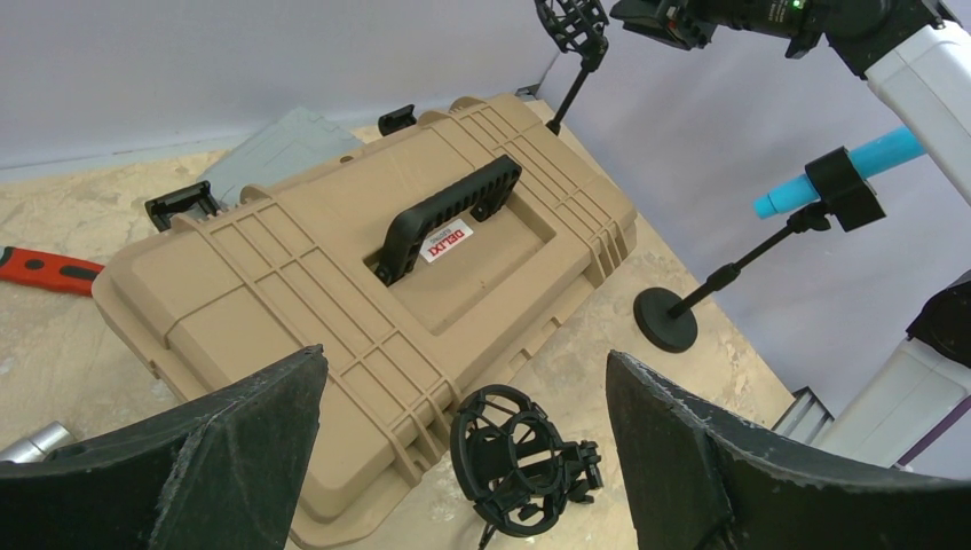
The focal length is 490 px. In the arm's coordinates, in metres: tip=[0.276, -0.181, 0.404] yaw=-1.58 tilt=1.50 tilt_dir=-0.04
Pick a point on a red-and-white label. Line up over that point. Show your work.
Red-and-white label: at (454, 234)
Spot straight below the gripper: (363, 509)
Gap right in the image ≈ 0.043 m
Gap up in the image ≈ 0.226 m
Image right, in the arm's axes = (cos(yaw), sin(yaw)) = (cos(-1.58), sin(-1.58)) = (-0.009, -1.000)
Image up, in the arm's axes = (-sin(yaw), cos(yaw)) = (1.000, -0.009)
Move = gap right × image right + gap up × image up = 0.043 × (-0.009, -1.000) + 0.226 × (1.000, -0.009) = (0.226, -0.045) m
New position = tip + move = (0.276, -0.181) + (0.226, -0.045) = (0.502, -0.226) m
Distance to move = √(0.226² + (-0.045)²) = 0.230 m
Lined up before the move (within 0.02 m)? 0.230 ≥ 0.02, so no
